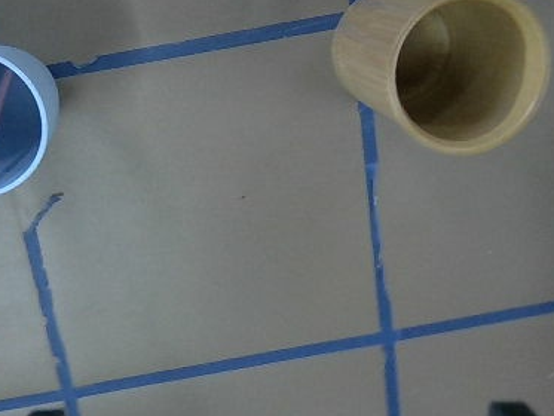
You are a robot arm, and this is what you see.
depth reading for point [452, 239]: 51.6 centimetres
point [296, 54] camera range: 45.7 centimetres
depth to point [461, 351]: 54.7 centimetres
